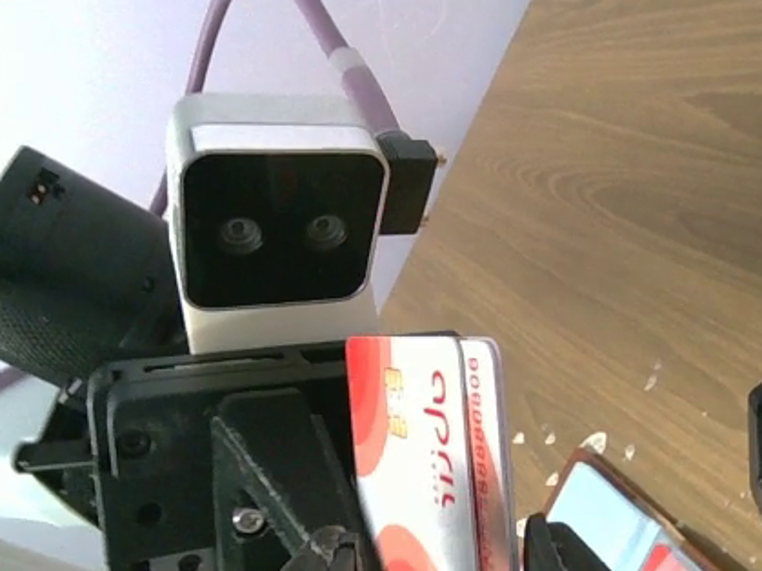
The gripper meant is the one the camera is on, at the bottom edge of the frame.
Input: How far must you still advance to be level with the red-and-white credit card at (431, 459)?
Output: About 1.6 centimeters along the axis.
